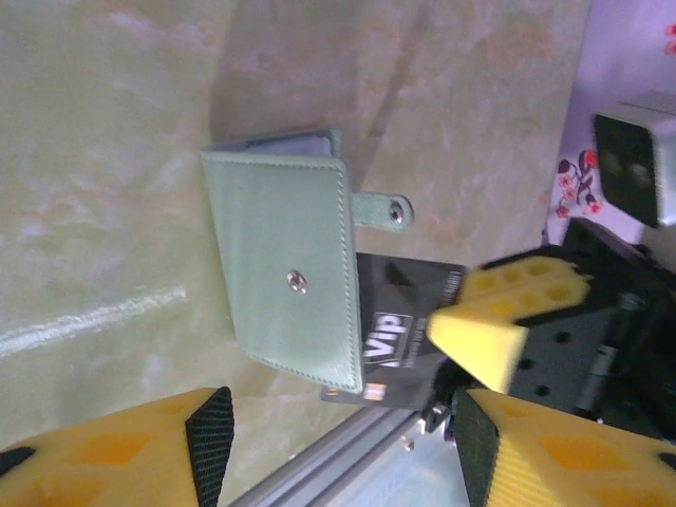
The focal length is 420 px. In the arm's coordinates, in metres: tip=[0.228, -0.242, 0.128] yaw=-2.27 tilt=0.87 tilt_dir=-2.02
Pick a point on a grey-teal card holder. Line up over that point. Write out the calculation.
Grey-teal card holder: at (284, 269)
Going straight down, the gripper lands at: (128, 264)
Gap right in the image ≈ 0.046 m
Gap up in the image ≈ -0.003 m
Image right, in the arm's axes = (cos(yaw), sin(yaw)) = (cos(-2.27), sin(-2.27)) = (-0.644, -0.765)
Image up, in the arm's axes = (-sin(yaw), cos(yaw)) = (0.765, -0.644)
Move = gap right × image right + gap up × image up = 0.046 × (-0.644, -0.765) + (-0.003) × (0.765, -0.644) = (-0.032, -0.033) m
New position = tip + move = (0.228, -0.242) + (-0.032, -0.033) = (0.196, -0.275) m
Distance to move = √((-0.032)² + (-0.033)²) = 0.046 m
Lined up before moving (within 0.02 m)? 0.046 ≥ 0.02, so no
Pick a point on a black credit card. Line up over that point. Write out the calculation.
Black credit card: at (407, 338)
Going straight down, the gripper lands at: (128, 264)
Gap right in the image ≈ 0.082 m
Gap up in the image ≈ -0.037 m
Image right, in the arm's axes = (cos(yaw), sin(yaw)) = (cos(-2.27), sin(-2.27)) = (-0.644, -0.765)
Image up, in the arm's axes = (-sin(yaw), cos(yaw)) = (0.765, -0.644)
Move = gap right × image right + gap up × image up = 0.082 × (-0.644, -0.765) + (-0.037) × (0.765, -0.644) = (-0.081, -0.039) m
New position = tip + move = (0.228, -0.242) + (-0.081, -0.039) = (0.147, -0.281) m
Distance to move = √((-0.081)² + (-0.039)²) = 0.090 m
Lined up before moving (within 0.02 m)? 0.090 ≥ 0.02, so no
